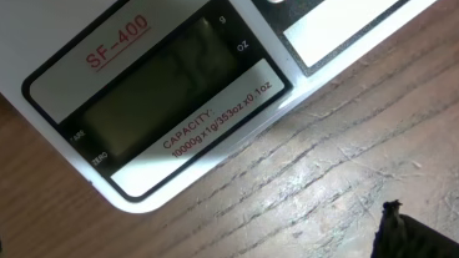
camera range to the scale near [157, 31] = 12.4 centimetres
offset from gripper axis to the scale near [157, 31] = Left: 0.9 centimetres; up: 3.4 centimetres
